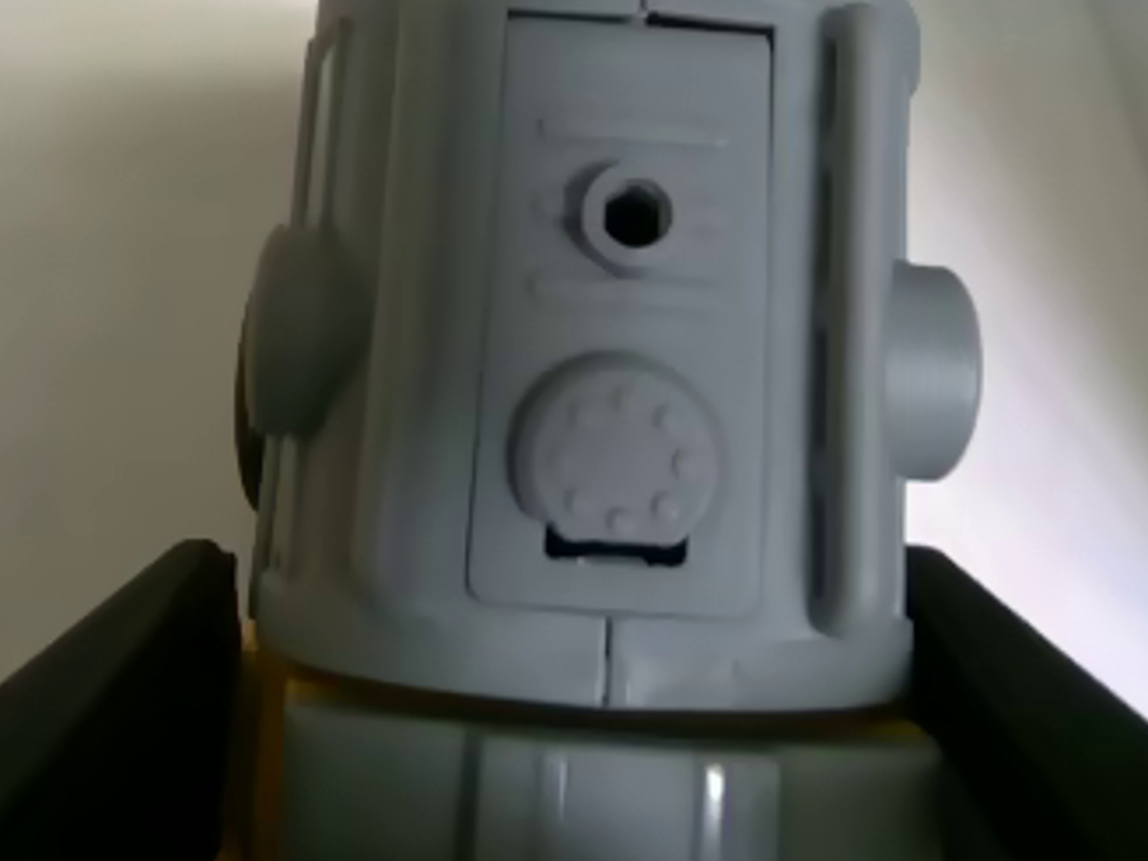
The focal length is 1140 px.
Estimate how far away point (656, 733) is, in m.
0.066
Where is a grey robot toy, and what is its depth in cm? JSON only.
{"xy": [596, 383], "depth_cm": 6.7}
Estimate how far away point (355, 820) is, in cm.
6.5
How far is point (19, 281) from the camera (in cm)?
15.5
